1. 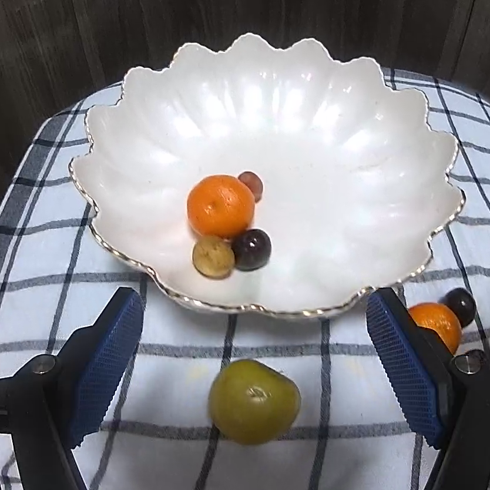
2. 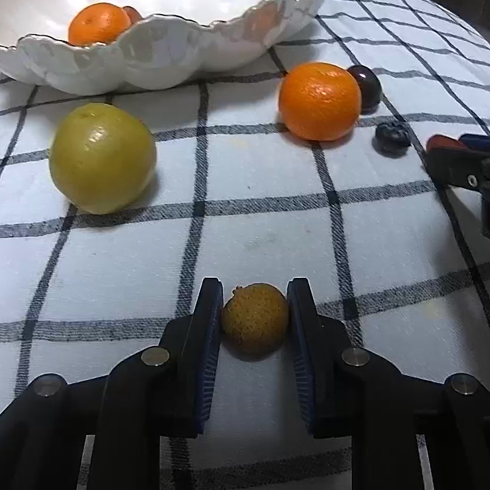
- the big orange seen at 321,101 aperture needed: 43 millimetres
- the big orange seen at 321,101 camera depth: 168 millimetres
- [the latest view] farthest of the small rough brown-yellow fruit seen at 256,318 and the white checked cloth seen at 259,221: the white checked cloth
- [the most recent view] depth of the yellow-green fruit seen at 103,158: 129 millimetres
